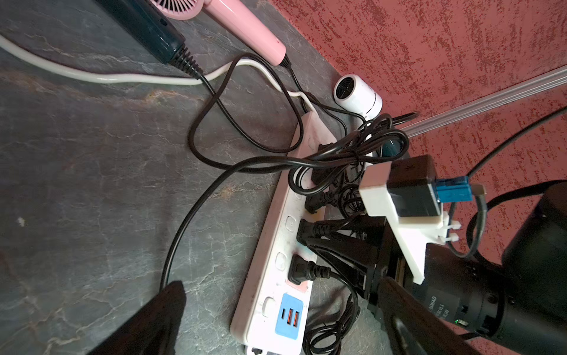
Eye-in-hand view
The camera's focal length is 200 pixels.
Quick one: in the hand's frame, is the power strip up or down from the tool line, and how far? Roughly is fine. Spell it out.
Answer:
Eleven centimetres down.
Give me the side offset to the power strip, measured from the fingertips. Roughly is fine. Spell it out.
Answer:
One centimetre to the left.
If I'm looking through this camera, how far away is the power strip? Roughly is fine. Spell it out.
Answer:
Nineteen centimetres.
